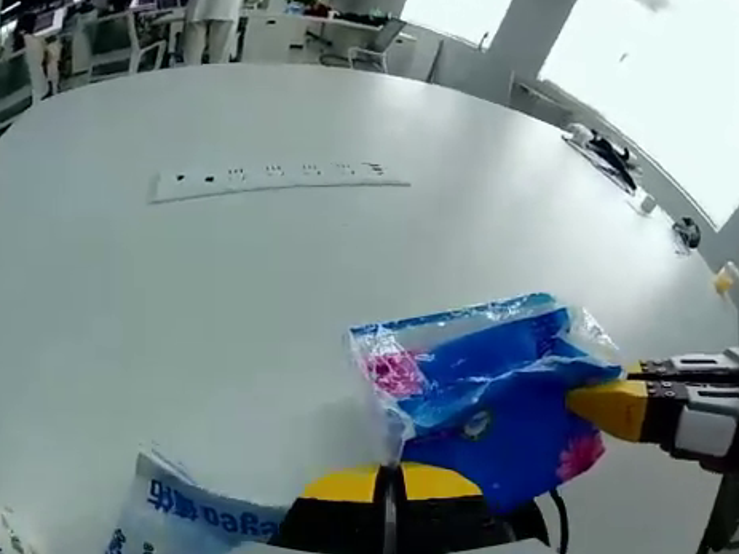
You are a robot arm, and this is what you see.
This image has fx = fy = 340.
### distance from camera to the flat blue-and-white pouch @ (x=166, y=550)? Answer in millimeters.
100

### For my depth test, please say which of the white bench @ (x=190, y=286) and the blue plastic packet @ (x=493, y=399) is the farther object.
white bench

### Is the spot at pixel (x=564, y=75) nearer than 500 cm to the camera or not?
yes

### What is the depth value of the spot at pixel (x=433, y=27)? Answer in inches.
114.4

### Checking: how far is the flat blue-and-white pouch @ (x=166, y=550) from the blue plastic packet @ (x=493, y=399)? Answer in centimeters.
17.7

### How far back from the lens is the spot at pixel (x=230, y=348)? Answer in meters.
0.199

